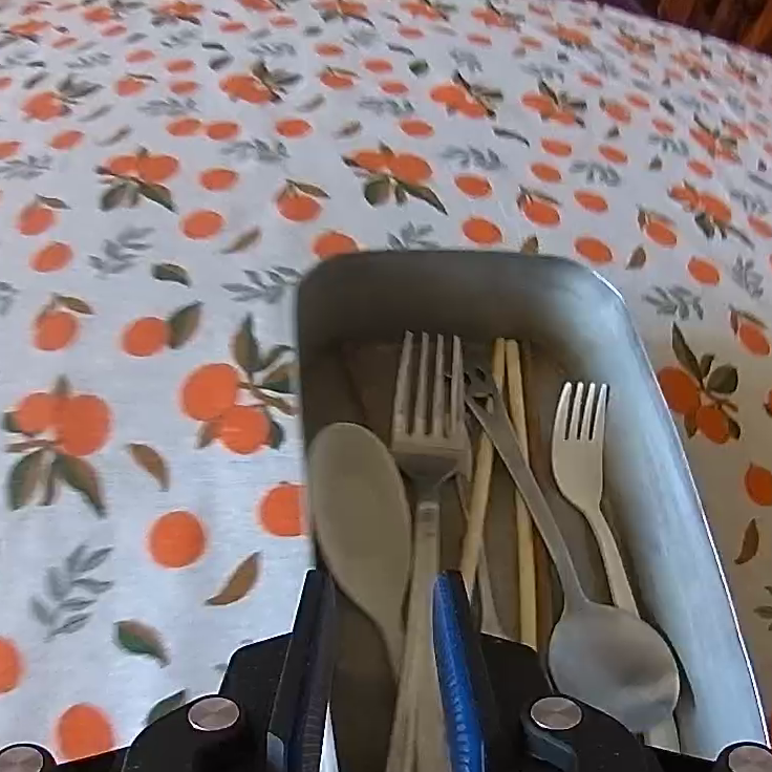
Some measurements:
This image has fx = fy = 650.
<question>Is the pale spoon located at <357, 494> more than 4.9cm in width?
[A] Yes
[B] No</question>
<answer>B</answer>
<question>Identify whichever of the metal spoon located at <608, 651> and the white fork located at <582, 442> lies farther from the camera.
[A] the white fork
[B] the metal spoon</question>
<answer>A</answer>
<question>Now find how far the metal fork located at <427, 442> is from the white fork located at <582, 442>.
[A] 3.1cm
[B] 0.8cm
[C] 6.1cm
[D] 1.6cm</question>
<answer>C</answer>
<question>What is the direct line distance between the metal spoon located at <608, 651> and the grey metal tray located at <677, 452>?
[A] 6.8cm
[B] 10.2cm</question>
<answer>A</answer>
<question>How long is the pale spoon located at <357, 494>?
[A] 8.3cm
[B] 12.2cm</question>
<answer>A</answer>
